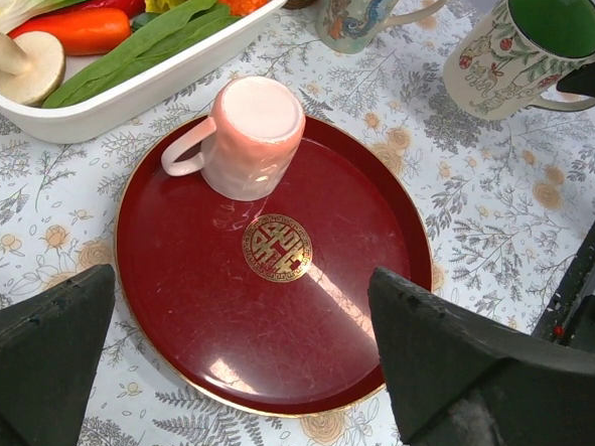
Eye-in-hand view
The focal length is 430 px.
Quick one: in the image, is the tray at (259, 329) down or up from the mug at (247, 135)?

Down.

In this photo, is the tray at (259, 329) on the left or the right side of the gripper?

Right.

